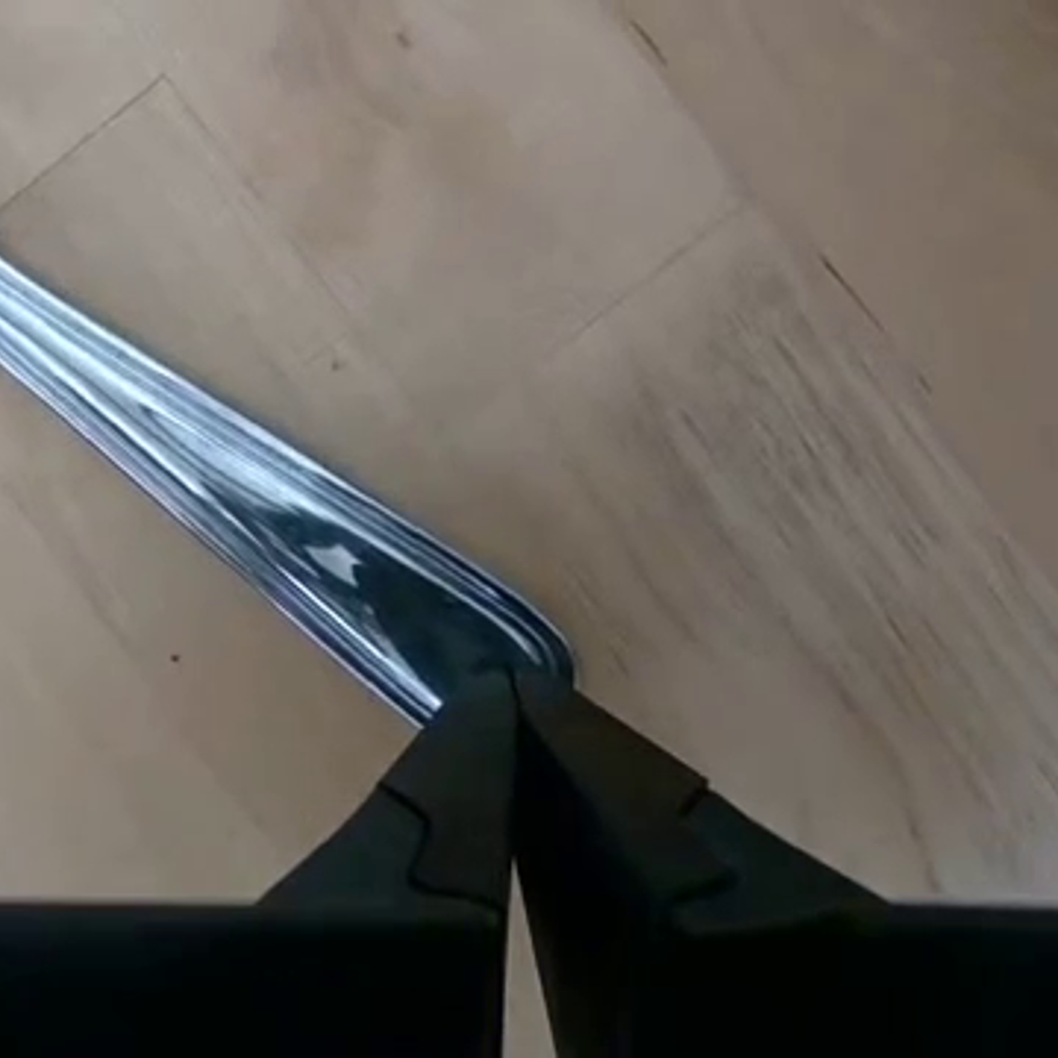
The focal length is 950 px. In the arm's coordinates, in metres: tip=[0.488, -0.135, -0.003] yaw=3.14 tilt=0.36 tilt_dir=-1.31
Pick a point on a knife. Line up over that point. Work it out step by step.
Knife: pixel (421, 621)
Spot straight below the gripper: (512, 690)
Offset right in the image ≈ -0.011 m
Offset up in the image ≈ 0.008 m
Image right, in the arm's axes = (cos(yaw), sin(yaw)) = (cos(3.14), sin(3.14)) = (-1.000, 0.002)
Image up, in the arm's axes = (-sin(yaw), cos(yaw)) = (-0.002, -1.000)
Move = offset right · image right + offset up · image up = -0.011 · (-1.000, 0.002) + 0.008 · (-0.002, -1.000) = (0.011, -0.008) m
Goal = tip + move = (0.488, -0.135) + (0.011, -0.008) = (0.499, -0.143) m
Distance to move = √(0.011² + (-0.008)²) = 0.014 m
Lined up to begin with (within 0.02 m)? 0.014 < 0.02, so yes
